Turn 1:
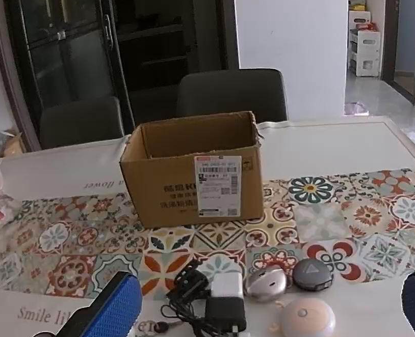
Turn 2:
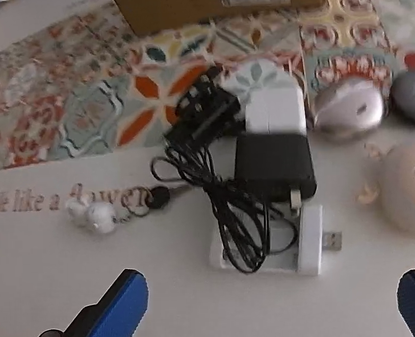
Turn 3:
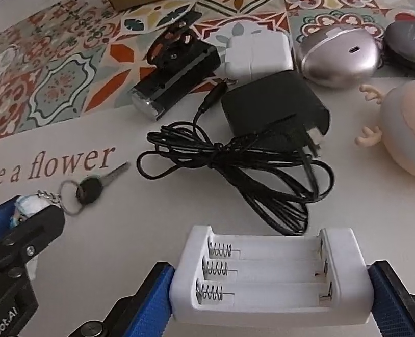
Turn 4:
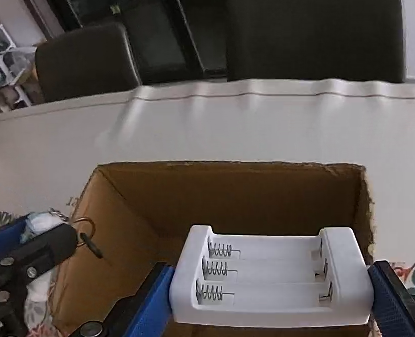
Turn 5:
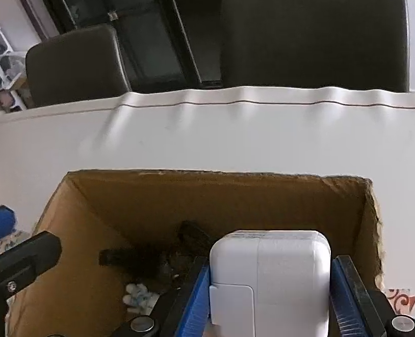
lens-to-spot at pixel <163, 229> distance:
28 centimeters
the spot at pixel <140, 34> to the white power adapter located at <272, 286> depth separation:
152 centimeters
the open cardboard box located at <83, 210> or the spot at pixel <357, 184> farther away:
The open cardboard box located at <83, 210>
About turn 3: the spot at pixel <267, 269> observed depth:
12 centimeters
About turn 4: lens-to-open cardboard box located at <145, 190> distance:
30 centimeters
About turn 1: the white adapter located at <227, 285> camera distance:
42 centimeters
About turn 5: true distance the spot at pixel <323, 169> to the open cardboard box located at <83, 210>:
27 centimeters
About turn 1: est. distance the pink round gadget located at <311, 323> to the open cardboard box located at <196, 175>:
29 centimeters
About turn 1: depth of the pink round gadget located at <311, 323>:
34 centimeters
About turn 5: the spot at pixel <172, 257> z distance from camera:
29 centimeters
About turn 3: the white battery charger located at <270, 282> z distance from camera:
11 centimeters
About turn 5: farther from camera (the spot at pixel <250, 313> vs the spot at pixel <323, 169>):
The spot at pixel <323, 169>
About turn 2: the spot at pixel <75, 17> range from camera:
47 centimeters
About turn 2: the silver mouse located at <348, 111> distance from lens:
21 centimeters
